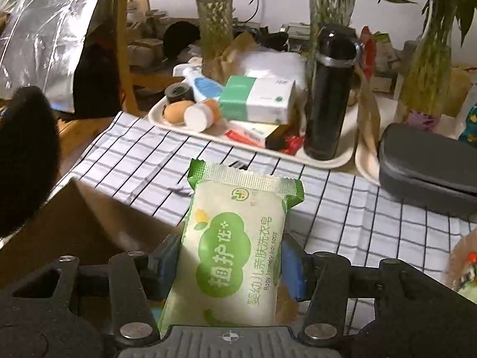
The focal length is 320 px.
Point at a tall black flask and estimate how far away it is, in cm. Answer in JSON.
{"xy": [331, 96], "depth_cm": 47.5}
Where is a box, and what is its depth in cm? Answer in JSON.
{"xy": [74, 231], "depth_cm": 32.0}
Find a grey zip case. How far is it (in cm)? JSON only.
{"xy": [430, 168], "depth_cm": 42.0}
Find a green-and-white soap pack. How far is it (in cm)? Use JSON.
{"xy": [235, 243], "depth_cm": 12.7}
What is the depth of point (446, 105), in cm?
66.0
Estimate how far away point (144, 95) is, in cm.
110.0
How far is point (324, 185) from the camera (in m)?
0.51
